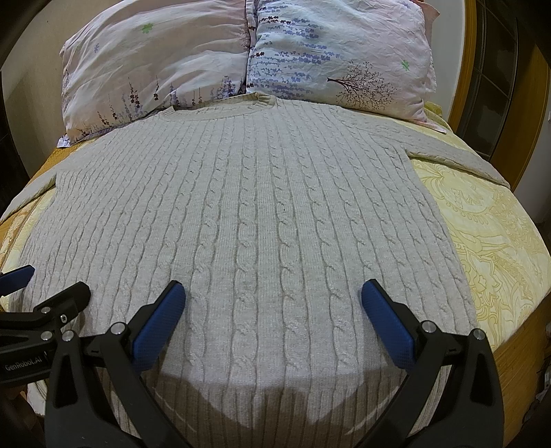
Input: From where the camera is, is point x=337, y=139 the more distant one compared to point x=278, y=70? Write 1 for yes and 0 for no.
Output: 0
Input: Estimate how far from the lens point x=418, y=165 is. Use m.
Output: 0.226 m
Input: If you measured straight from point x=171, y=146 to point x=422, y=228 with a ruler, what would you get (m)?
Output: 0.259 m
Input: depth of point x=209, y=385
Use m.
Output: 0.069 m
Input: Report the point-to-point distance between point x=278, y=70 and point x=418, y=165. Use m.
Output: 0.282 m
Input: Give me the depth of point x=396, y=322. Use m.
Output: 0.068 m
